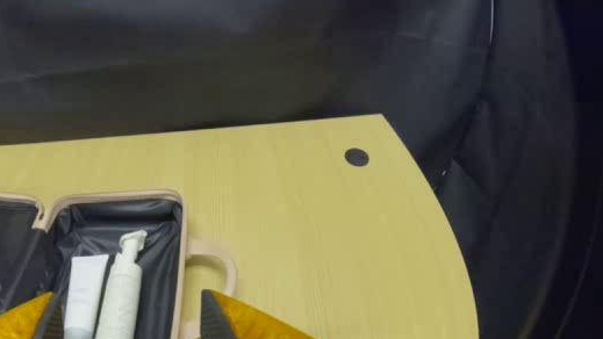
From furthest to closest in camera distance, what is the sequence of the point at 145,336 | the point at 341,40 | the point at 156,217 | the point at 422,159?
the point at 422,159 → the point at 341,40 → the point at 156,217 → the point at 145,336

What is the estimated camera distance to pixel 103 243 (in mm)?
529

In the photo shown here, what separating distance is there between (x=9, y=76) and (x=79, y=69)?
17.8 centimetres

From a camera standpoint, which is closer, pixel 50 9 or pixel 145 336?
pixel 145 336

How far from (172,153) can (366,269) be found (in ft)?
1.53

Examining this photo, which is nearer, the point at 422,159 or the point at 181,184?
the point at 181,184

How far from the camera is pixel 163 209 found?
56.8cm

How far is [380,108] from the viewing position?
0.94 m

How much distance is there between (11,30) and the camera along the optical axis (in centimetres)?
58.2

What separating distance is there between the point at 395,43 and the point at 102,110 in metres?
0.70

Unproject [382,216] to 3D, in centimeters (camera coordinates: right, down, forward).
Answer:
(14.9, 8.8, 66.0)

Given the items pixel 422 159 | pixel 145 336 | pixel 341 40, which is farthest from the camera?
pixel 422 159

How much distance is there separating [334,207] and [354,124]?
28.4 centimetres

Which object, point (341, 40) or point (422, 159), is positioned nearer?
point (341, 40)

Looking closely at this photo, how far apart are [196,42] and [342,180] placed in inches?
16.53

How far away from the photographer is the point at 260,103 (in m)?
0.86

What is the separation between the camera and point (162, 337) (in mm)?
412

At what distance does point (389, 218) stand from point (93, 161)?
0.60 m

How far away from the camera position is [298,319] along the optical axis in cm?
49.3

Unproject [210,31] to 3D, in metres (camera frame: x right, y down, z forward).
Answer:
(-0.163, -0.315, 0.714)

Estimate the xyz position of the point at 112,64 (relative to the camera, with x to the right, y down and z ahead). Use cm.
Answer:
(-38.1, -25.9, 70.2)

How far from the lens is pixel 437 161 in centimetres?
112.5

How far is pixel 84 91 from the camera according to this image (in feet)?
2.38
